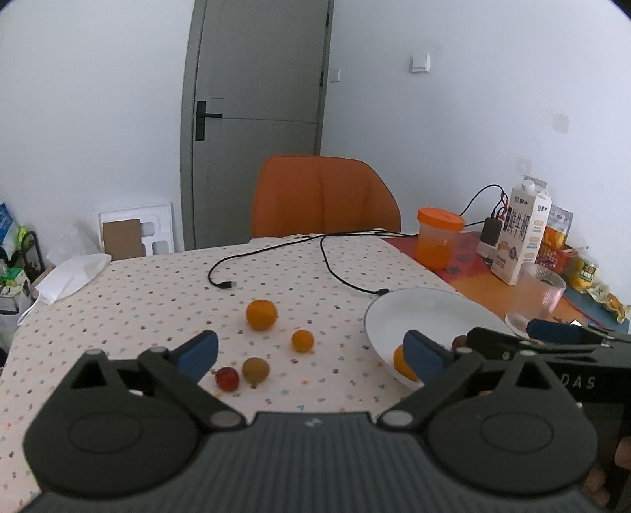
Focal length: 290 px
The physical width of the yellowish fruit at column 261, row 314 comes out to 0.038 meters.
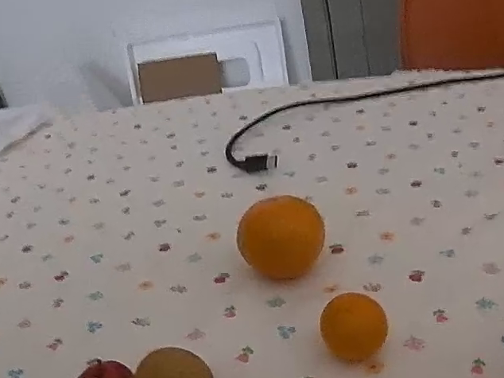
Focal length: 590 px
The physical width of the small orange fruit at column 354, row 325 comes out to 0.024 meters.
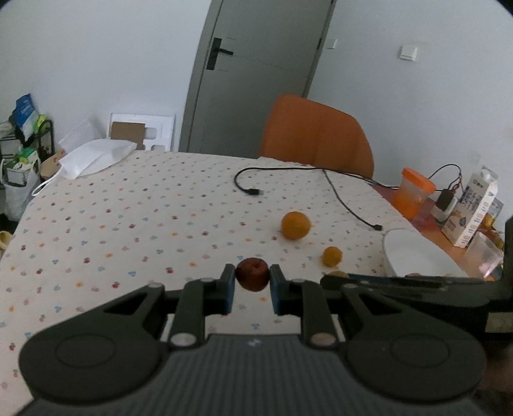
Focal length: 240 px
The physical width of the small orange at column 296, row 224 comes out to 0.039 meters.
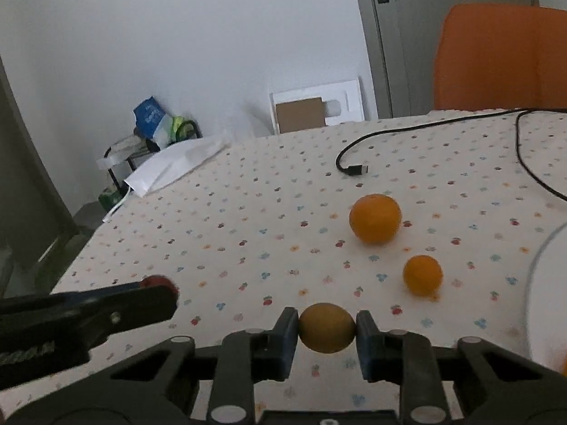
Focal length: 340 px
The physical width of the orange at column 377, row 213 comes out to 0.038 meters.
